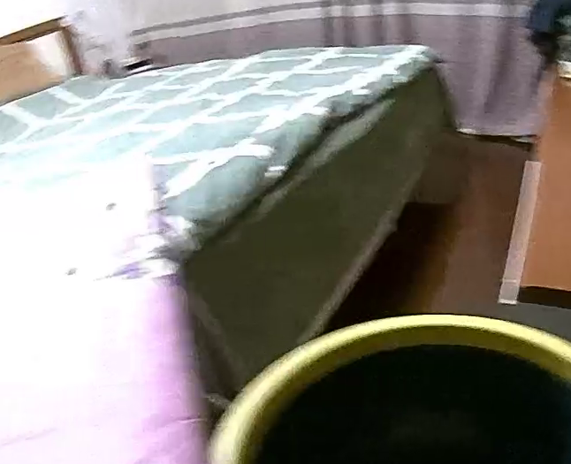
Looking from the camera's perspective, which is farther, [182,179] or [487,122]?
[487,122]

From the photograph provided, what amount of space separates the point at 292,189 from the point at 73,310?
76.8 cm

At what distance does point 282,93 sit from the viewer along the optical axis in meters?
1.58

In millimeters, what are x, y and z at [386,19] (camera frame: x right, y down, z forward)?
(494, -1193, 2805)

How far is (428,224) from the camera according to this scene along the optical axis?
2060 mm

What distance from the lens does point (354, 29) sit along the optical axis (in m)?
2.91

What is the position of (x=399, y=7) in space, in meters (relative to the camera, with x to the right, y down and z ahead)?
(0.553, -1.249, 2.750)

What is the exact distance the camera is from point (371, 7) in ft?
9.25

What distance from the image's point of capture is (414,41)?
2.77m

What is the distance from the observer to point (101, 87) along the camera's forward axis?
2.64 metres

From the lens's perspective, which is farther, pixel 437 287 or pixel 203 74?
pixel 203 74

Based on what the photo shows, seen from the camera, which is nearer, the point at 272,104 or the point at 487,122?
the point at 272,104

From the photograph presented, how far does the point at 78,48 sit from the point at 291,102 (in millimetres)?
2274

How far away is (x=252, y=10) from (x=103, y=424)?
10.545 ft

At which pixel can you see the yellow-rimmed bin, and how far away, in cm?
(446, 337), 32.5 cm

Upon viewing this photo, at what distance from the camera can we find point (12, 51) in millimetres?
2527

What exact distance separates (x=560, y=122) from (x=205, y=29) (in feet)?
8.66

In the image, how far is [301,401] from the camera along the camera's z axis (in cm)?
31.4
